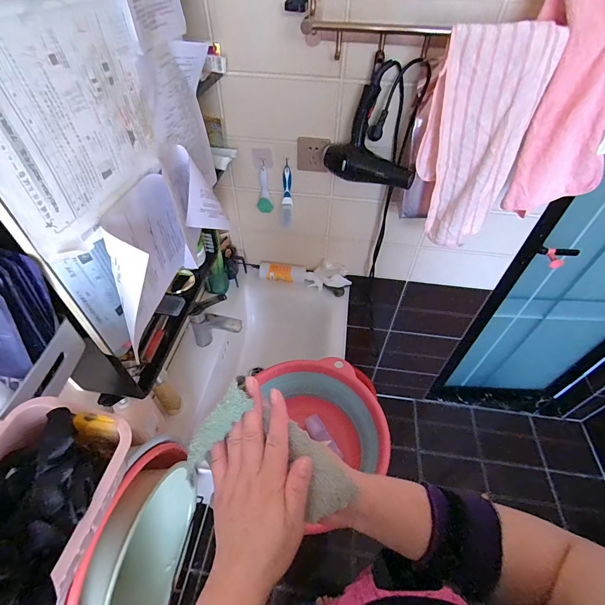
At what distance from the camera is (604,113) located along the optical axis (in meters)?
0.599

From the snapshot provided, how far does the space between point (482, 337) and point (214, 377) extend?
118.9cm

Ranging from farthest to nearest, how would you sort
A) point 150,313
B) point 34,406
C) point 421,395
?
point 421,395 → point 150,313 → point 34,406

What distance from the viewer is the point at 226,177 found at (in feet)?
3.250

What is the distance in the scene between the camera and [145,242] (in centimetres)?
51.1

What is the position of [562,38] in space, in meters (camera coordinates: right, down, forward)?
(0.436, -0.444, 0.552)

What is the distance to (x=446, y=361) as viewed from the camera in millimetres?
1544

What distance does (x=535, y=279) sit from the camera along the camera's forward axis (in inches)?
45.91

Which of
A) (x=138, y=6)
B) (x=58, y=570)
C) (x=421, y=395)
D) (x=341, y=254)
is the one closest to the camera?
(x=58, y=570)

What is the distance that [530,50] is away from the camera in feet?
1.849

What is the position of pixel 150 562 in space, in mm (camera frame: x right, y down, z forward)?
(-318, 545, 690)

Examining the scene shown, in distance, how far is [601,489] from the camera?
5.145 ft

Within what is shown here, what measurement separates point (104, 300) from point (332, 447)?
0.598m

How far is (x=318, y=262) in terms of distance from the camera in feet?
3.888

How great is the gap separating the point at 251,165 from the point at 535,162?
68.8cm

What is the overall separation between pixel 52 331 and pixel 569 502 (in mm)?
2230

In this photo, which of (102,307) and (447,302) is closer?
(102,307)

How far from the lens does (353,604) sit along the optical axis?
43.2 centimetres

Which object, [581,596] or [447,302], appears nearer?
[581,596]

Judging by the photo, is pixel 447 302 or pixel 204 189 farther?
pixel 447 302

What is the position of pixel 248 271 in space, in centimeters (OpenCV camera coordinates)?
(-19.8, -11.3, 120.1)

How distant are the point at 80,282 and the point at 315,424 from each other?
613mm

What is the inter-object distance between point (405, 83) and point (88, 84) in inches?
26.34
